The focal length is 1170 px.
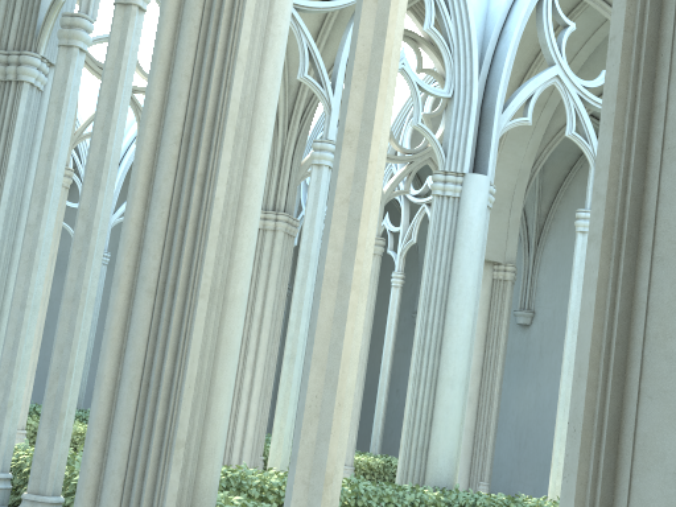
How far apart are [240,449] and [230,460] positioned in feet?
0.64

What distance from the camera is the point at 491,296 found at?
17694 millimetres

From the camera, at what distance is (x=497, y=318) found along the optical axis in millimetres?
17591

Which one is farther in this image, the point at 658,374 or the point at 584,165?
the point at 584,165

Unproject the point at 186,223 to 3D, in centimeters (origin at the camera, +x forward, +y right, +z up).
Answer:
(548, -70, 14)

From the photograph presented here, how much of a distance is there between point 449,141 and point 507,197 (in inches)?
236

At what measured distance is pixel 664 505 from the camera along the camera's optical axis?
7.56 ft

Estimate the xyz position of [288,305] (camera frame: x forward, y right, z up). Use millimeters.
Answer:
(30241, -1265, -1337)

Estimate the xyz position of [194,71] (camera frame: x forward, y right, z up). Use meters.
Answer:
(5.62, -0.68, 0.87)

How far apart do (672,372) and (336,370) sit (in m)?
1.90

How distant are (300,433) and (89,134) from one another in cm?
1153

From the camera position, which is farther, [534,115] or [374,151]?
[534,115]

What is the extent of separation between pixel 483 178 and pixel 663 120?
9.38 m

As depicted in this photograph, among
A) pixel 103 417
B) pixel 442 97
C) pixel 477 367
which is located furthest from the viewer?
pixel 477 367

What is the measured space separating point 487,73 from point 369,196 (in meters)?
8.55

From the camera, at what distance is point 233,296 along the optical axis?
568cm

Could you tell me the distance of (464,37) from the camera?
12.0 meters

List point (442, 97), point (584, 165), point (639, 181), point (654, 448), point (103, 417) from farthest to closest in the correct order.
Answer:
point (584, 165) → point (442, 97) → point (103, 417) → point (639, 181) → point (654, 448)

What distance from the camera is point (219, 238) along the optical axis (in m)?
5.47

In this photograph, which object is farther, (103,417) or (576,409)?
(103,417)

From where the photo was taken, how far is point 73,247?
714 cm

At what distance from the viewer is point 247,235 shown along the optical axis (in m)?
5.74

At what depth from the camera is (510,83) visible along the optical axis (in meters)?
17.3
